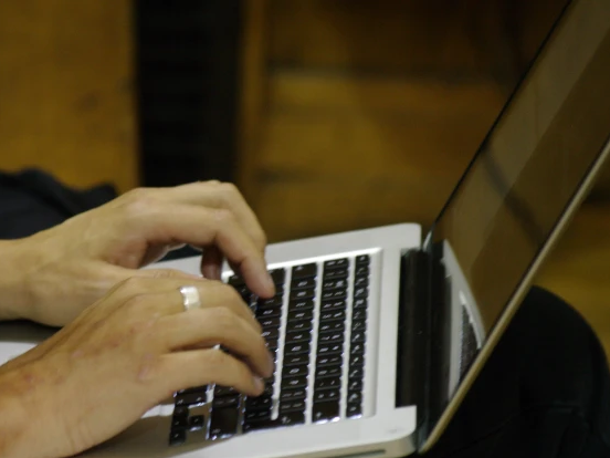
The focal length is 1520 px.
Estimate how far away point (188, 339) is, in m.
0.753
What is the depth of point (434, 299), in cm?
84.6
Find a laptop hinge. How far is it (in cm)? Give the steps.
Location: (413, 331)
Edge pixels: (416, 249), (420, 417)
Span in the image = √((420 - 416)² + (417 - 249)²) = 168 px
True span ≈ 9.0 cm
Depth = focal length × true span / span in the image = 1520 × 9.0 / 168 = 81.4 cm
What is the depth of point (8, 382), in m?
0.755
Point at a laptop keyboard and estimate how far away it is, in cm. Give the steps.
Location: (297, 356)
Edge pixels: (182, 443), (368, 254)
Span in the image = √((368 - 182)² + (443 - 254)²) = 265 px
True span ≈ 14.0 cm
Depth = focal length × true span / span in the image = 1520 × 14.0 / 265 = 80.3 cm
